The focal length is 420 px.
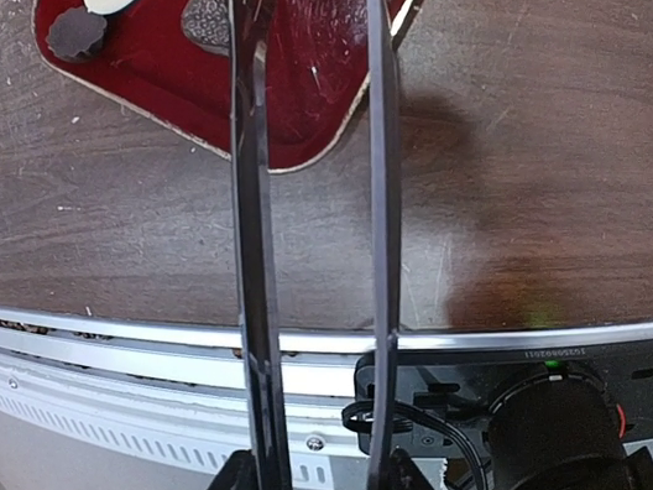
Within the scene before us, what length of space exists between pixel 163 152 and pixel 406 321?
140mm

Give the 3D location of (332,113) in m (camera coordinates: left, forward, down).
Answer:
(-0.002, 0.160, -0.052)

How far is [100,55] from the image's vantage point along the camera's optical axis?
0.535 feet

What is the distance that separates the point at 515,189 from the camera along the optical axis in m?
0.163

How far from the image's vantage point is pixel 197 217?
195 mm

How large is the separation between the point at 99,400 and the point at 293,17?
281 mm

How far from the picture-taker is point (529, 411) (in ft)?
0.527

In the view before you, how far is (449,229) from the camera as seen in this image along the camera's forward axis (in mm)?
175

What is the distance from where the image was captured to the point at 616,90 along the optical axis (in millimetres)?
138

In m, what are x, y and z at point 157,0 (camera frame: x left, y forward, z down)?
(0.074, 0.154, -0.109)

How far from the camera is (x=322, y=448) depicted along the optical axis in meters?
0.228

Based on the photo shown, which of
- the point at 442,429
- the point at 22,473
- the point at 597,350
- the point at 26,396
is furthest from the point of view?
the point at 22,473

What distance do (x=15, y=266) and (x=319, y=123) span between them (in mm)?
237

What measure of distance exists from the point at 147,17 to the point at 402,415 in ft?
0.755

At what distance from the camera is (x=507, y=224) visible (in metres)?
0.169

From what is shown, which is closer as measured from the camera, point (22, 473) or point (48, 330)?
point (48, 330)
